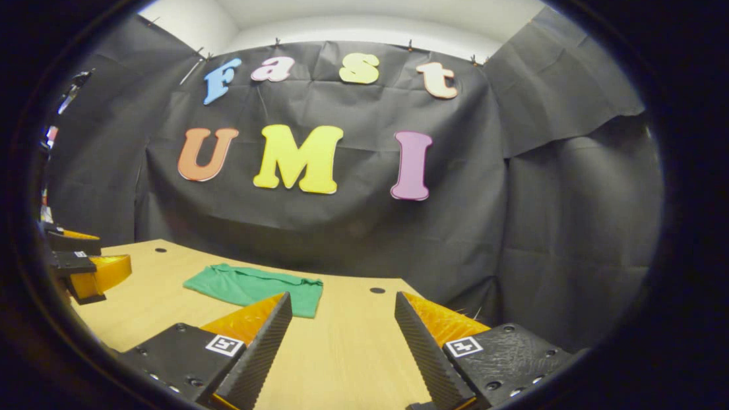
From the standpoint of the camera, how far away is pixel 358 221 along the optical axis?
0.819m

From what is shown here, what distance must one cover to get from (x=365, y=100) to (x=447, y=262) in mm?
881

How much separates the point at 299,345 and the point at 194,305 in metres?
0.282

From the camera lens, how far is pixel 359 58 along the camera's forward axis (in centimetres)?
88.5

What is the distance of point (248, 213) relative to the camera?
77.1 centimetres

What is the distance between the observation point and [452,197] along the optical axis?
0.829 metres

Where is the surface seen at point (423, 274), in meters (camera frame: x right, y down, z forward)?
(0.251, 0.327, 0.814)

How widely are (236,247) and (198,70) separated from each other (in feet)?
4.479

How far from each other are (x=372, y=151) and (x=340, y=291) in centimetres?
61.3

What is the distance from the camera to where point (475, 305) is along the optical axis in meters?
0.762

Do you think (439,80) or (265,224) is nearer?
(265,224)

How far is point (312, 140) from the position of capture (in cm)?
82.9

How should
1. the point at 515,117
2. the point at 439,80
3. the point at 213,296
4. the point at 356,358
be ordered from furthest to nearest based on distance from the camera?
the point at 439,80 → the point at 515,117 → the point at 213,296 → the point at 356,358

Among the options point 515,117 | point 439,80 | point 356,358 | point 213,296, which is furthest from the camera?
point 439,80

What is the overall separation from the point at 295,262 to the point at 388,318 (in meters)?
0.483

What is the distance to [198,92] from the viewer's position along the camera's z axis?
0.768 metres

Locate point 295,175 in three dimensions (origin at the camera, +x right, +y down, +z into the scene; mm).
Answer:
(-274, -134, 809)

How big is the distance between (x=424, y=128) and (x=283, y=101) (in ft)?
2.179

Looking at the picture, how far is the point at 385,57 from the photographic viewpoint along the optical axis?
0.891 metres

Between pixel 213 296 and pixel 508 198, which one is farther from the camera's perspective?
pixel 508 198

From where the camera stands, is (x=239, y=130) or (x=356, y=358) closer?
(x=356, y=358)

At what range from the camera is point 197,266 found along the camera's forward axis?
54.9cm

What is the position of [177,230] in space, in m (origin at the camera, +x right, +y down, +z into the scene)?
(-0.897, 0.146, 0.712)
